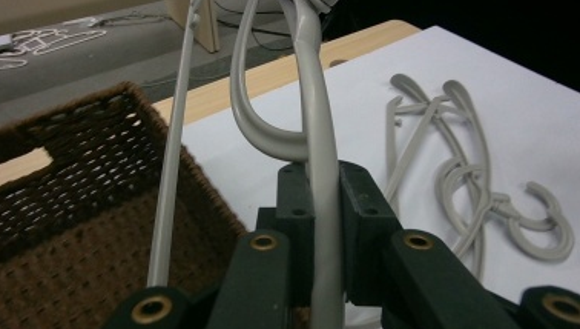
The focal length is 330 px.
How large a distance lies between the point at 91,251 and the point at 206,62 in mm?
1595

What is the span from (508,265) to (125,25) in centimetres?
225.5

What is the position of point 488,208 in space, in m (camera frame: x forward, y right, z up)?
(0.371, 0.224, -0.049)

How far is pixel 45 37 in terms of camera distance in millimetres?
1858

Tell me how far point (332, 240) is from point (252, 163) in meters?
0.322

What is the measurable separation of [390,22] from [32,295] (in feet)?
2.474

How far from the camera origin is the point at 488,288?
31.4cm

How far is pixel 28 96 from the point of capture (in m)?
1.514

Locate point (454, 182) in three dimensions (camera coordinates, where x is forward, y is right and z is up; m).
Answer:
(0.403, 0.201, -0.022)

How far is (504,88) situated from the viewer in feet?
1.793

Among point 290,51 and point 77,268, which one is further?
point 290,51

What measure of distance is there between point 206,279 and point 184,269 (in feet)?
0.075

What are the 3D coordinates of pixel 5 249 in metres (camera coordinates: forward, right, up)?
(0.314, -0.269, -0.081)

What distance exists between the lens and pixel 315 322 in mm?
81

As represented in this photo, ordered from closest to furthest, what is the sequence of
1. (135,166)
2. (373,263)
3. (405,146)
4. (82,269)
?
(373,263) < (82,269) < (135,166) < (405,146)

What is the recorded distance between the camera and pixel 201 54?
1804 mm

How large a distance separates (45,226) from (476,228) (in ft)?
1.456

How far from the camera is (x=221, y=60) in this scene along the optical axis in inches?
70.02

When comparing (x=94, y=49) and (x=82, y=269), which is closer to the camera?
(x=82, y=269)

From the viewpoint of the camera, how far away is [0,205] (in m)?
0.293

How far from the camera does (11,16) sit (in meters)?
1.141

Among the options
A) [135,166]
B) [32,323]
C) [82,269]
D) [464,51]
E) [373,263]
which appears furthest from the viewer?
[464,51]

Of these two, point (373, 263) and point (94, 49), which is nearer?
point (373, 263)
